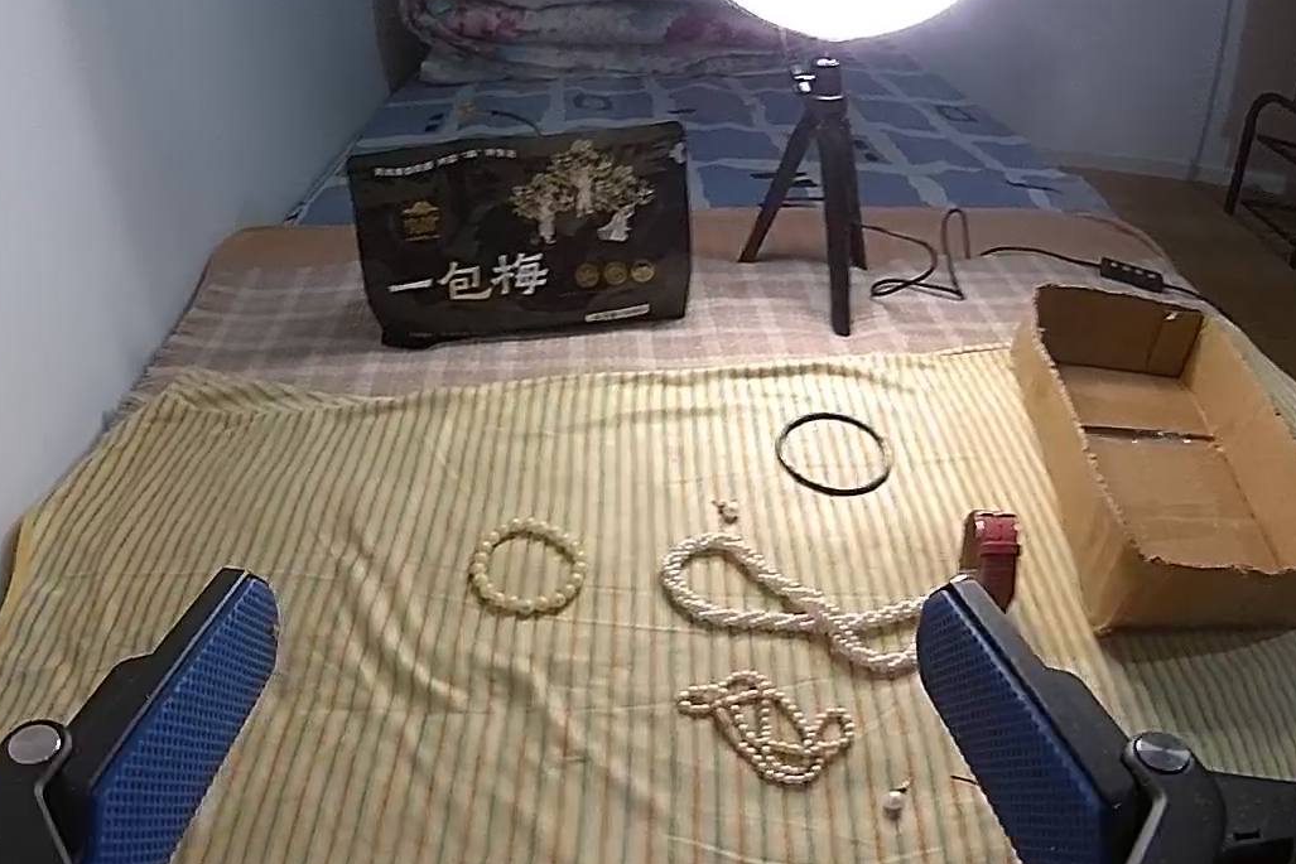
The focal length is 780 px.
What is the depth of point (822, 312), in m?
0.595
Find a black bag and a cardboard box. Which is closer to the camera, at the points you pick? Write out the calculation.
Black bag: pixel (499, 233), depth ~ 54.0 cm
Cardboard box: pixel (1200, 519), depth ~ 36.7 cm
Depths: 36.7 < 54.0
Closer to the camera: cardboard box
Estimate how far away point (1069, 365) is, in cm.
50.3
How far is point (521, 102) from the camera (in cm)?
114.6
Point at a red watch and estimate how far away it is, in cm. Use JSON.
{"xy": [989, 553], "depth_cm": 32.1}
